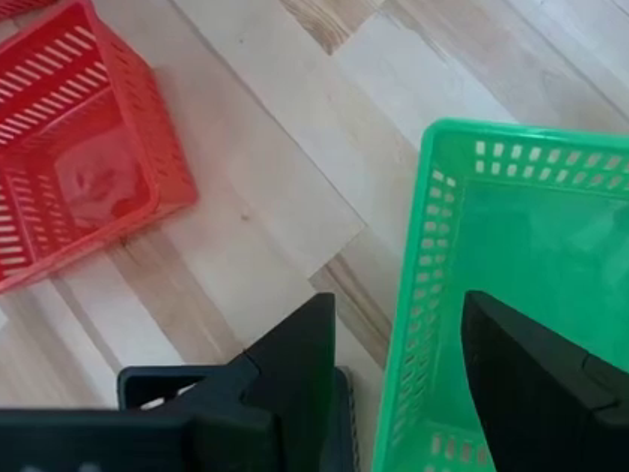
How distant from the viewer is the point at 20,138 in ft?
1.048

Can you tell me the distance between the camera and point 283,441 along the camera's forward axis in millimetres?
63

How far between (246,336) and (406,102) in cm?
15.2

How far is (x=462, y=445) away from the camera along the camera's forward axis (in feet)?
0.738

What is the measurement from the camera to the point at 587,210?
211 mm

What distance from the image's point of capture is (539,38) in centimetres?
21.9

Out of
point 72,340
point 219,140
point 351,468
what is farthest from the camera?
point 72,340

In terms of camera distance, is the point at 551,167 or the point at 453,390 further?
the point at 453,390

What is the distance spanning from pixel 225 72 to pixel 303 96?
0.165ft

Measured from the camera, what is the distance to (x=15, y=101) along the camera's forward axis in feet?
0.950

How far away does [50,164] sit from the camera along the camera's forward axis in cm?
31.8

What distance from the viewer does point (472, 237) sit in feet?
0.750

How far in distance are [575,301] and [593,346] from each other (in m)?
0.022

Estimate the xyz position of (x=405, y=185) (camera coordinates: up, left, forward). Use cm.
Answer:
(2.6, -4.6, 24.2)

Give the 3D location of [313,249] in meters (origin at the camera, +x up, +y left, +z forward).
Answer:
(-0.007, 0.000, 0.258)

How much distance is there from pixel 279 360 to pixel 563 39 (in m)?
0.217

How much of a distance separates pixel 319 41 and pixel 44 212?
8.05 inches

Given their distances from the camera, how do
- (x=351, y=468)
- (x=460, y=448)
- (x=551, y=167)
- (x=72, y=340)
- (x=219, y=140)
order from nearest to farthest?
(x=551, y=167) → (x=460, y=448) → (x=351, y=468) → (x=219, y=140) → (x=72, y=340)

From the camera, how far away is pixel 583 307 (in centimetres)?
21.2

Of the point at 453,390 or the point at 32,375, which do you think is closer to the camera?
the point at 453,390

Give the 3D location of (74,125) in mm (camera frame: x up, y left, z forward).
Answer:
(69, 148, 310)

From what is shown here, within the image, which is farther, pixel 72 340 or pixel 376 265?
pixel 72 340

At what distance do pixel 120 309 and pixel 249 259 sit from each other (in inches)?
3.60
